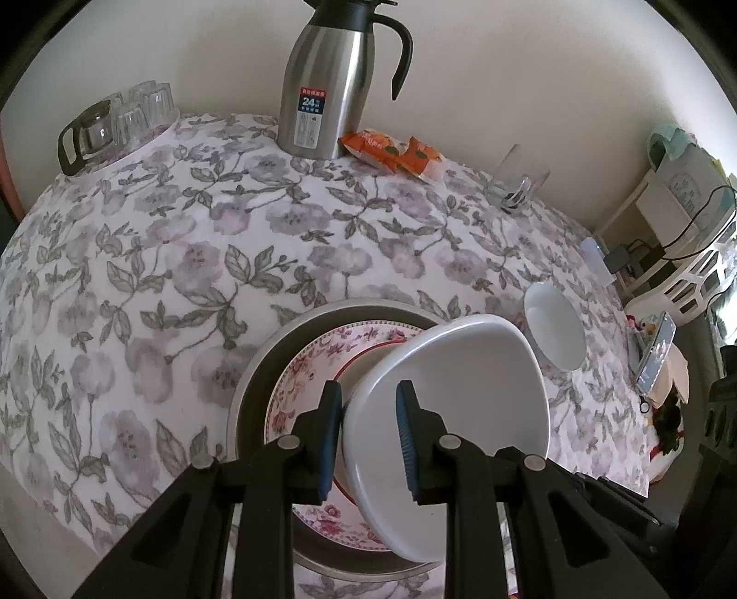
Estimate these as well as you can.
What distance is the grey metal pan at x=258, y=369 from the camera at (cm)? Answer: Approximately 19 cm.
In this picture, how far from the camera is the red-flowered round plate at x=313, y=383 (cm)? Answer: Looks like 21 cm.
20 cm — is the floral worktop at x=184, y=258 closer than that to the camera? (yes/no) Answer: No
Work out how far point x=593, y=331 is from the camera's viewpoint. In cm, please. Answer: Roughly 37 cm.
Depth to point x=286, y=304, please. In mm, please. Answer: That's 259 mm.
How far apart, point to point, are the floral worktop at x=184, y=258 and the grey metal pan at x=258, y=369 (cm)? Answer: Roughly 16 cm.
